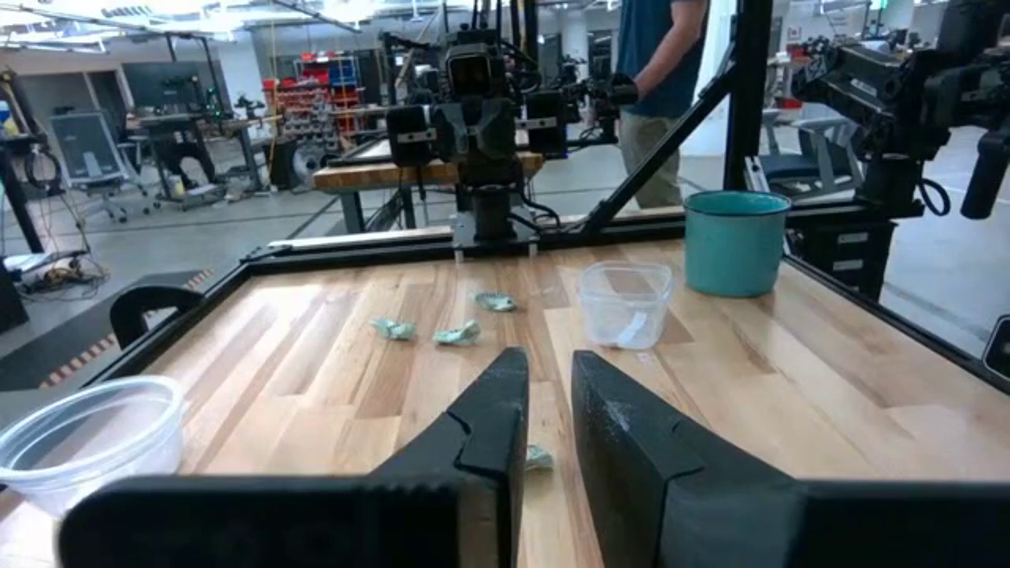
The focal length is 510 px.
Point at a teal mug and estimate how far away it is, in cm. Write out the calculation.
Location: (734, 218)
Opposite edges: (687, 243), (781, 243)
Span in pixels = 781 − 687 = 94 px
True span ≈ 9.6 cm
Distance from the camera = focal length × true span / span in pixels = 510 × 9.6 / 94 = 52.1 cm
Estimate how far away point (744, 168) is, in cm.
69.9
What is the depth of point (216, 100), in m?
4.260
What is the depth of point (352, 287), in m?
0.674
